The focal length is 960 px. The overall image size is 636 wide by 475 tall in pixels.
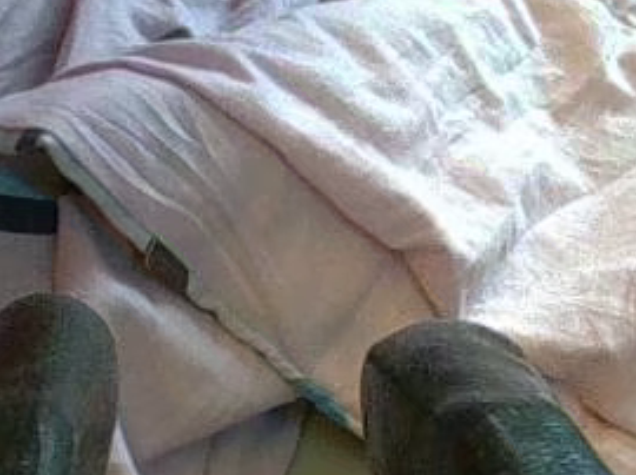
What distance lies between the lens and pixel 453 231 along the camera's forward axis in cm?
29.0

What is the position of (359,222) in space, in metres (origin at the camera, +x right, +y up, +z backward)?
(0.011, 0.004, -0.277)

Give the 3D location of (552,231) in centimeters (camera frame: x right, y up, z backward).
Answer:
(7.4, 0.1, -32.3)

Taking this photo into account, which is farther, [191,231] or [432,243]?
[432,243]

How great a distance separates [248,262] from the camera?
26.2 cm

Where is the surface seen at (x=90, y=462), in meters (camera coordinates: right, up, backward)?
(-0.019, -0.019, -0.077)

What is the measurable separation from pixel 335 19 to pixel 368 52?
0.016 m

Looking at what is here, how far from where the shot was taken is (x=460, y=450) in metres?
0.074

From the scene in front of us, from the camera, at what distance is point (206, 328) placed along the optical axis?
0.849 feet

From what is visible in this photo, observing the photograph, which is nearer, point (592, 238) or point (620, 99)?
point (592, 238)

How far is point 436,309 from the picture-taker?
29.0 cm

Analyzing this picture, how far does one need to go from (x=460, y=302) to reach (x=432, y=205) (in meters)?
0.030

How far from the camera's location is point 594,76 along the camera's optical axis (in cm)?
37.6

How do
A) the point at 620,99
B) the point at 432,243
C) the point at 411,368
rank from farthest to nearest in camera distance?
1. the point at 620,99
2. the point at 432,243
3. the point at 411,368

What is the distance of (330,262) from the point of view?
273 mm

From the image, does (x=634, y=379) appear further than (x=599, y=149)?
No

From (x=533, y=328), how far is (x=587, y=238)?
4.5 centimetres

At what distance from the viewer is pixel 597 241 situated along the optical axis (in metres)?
0.325

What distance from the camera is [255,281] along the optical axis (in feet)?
0.865

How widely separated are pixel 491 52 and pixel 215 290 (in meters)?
0.154

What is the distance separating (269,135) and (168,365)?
6.9 cm

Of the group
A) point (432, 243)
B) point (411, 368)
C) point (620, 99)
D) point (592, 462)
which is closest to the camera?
point (592, 462)

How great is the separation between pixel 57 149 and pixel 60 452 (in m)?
0.174
